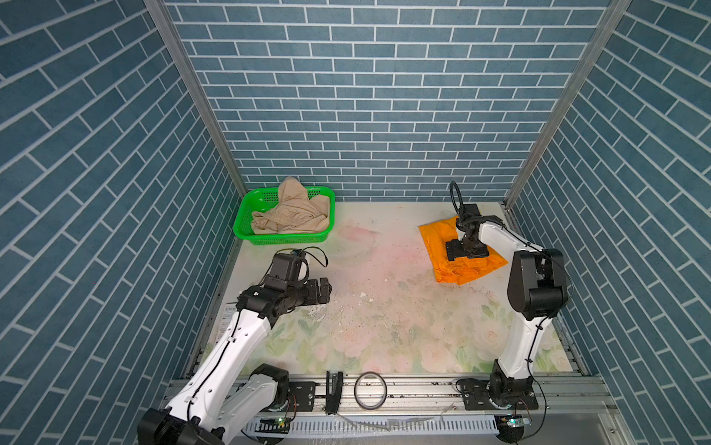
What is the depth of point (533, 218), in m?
1.118
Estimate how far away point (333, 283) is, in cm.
99.1
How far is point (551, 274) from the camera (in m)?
0.548
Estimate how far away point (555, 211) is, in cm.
98.1
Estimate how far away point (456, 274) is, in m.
0.976
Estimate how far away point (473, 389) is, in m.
0.756
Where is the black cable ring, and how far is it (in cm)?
(367, 373), 78.2 cm
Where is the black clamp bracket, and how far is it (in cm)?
(335, 380), 76.2 cm
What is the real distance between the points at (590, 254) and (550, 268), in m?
0.401
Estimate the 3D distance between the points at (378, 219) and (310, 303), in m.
0.574
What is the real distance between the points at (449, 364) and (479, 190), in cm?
75.0
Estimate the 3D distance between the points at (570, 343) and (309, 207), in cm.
106.4
